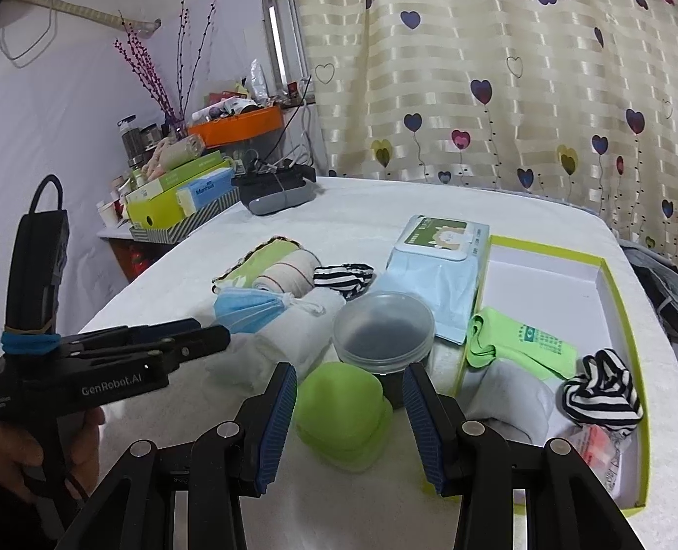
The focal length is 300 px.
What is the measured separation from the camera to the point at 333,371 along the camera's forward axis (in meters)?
0.170

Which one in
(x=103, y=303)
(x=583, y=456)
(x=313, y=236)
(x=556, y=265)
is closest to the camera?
(x=583, y=456)

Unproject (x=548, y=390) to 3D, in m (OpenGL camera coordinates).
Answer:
(0.133, -0.071, -0.149)

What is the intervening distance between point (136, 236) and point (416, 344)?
750 millimetres

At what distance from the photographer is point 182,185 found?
0.625 m

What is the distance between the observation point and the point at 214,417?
0.709 ft

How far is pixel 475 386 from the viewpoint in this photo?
179 millimetres

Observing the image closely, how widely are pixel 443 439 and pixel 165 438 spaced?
0.238 metres

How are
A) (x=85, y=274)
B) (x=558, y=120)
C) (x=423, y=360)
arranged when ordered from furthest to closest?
(x=85, y=274), (x=558, y=120), (x=423, y=360)

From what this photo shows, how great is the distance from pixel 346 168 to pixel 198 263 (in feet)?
1.449

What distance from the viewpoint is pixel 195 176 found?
65.6 cm

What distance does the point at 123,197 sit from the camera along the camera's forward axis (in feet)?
2.946

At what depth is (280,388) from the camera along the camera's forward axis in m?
0.099

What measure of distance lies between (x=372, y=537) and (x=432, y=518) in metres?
0.038

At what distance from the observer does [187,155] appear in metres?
0.694

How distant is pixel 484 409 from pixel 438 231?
17.4 centimetres

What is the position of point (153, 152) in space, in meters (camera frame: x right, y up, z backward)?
(-0.735, 0.498, -0.972)

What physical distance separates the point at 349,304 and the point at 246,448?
15.6 cm

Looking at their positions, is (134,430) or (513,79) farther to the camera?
(513,79)

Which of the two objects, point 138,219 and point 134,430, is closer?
point 134,430

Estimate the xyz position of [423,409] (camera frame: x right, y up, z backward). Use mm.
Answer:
(27, -43, -89)

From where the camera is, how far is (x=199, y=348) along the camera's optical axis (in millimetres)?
169

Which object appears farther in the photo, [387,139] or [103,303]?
[103,303]
